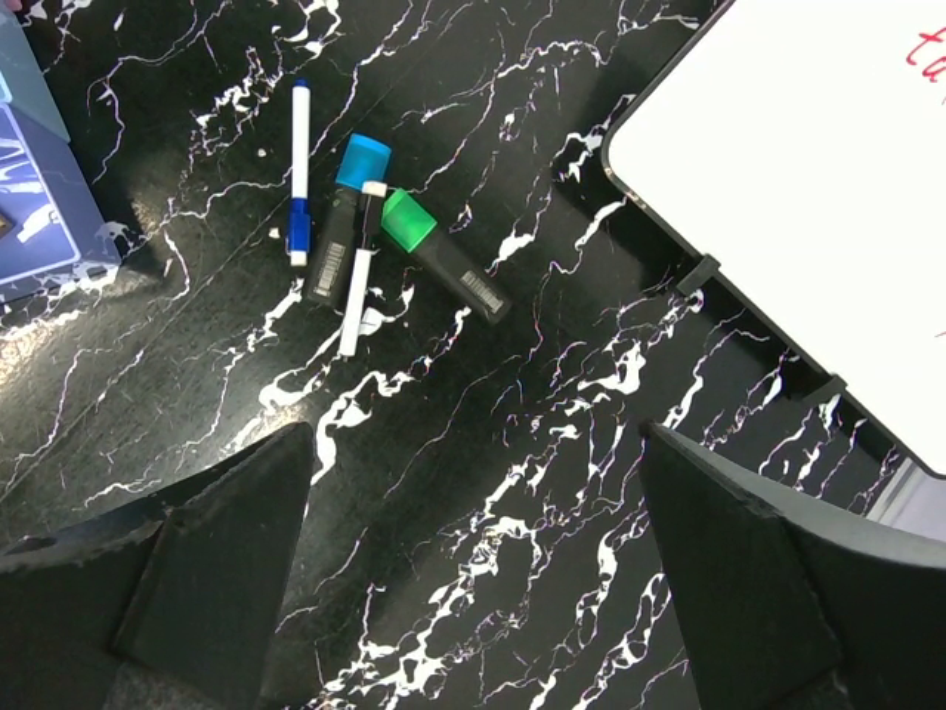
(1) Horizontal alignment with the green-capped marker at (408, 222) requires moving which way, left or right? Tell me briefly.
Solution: Looks like left.
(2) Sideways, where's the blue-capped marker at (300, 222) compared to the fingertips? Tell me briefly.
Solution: Probably 4 inches to the left.
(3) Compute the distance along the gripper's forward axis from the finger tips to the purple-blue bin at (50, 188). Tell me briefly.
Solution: Still 6 inches.
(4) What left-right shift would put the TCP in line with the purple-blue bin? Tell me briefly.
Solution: Roughly 8 inches to the left for the purple-blue bin.
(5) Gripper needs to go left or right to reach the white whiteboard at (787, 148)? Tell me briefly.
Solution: Right, that's it.
